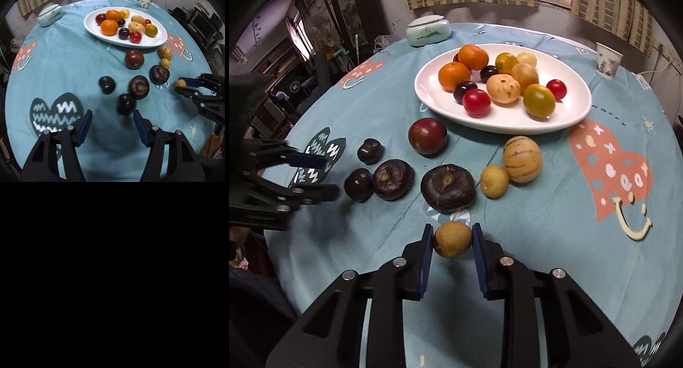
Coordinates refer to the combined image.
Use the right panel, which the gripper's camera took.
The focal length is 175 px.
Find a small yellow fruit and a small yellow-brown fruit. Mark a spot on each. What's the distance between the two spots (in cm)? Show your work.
Small yellow fruit: at (494, 180), depth ≈ 14.0 cm
Small yellow-brown fruit: at (453, 239), depth ≈ 10.5 cm
Gap in the image plane ≈ 5.0 cm
Depth gap = 14.0 − 10.5 = 3.5 cm
Straight-line distance = √(gap in the image plane² + depth gap²) = √(5.0² + 3.5²) = 6.1 cm
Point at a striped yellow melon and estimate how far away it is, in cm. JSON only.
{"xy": [522, 159], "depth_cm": 12.9}
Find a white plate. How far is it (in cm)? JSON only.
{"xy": [577, 113], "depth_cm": 15.2}
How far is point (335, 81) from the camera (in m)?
1.872
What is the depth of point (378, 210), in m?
0.164
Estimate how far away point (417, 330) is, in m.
0.107
